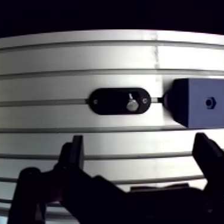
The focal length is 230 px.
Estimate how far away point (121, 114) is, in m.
0.381
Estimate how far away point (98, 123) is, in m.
0.395
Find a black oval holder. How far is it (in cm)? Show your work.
Pixel: (107, 101)
Endpoints: (86, 101), (151, 101)
Apparent size = 151 − 86 = 65 px
Physical size ≈ 10.9 cm
Distance from the camera = focal length × physical size / apparent size = 230 × 10.9 / 65 = 38.6 cm
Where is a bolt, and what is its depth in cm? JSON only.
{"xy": [132, 105], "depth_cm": 33.8}
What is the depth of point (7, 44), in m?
0.383
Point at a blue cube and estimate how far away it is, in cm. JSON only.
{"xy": [202, 102], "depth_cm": 31.7}
